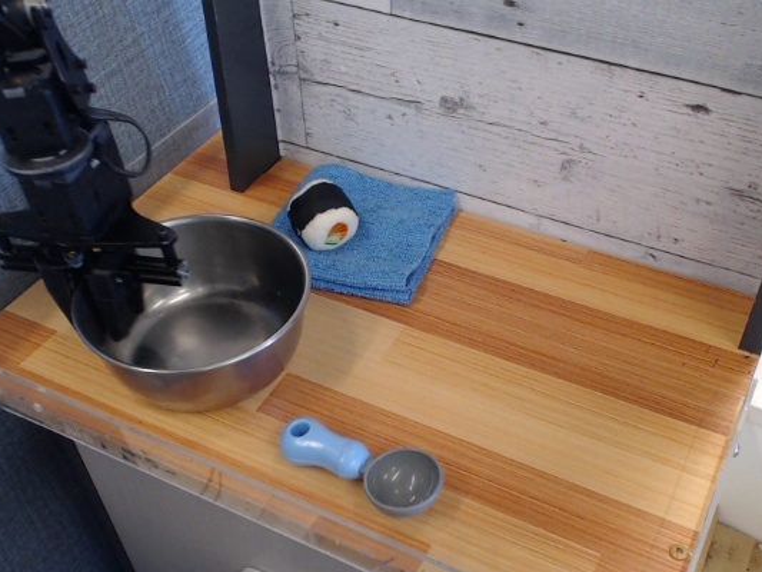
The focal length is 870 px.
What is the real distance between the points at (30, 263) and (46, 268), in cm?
2.0
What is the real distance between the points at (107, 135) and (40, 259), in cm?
7.3
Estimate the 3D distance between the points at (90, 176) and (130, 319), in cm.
8.7
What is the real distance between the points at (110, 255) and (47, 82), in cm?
9.0
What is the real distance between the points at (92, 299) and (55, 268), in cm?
3.5
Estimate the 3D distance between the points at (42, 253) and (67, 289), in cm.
2.2
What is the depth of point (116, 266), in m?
0.441
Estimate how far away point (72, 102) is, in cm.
39.2
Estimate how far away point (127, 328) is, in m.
0.467
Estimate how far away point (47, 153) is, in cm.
40.0
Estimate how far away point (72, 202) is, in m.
0.414
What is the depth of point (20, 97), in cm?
38.0
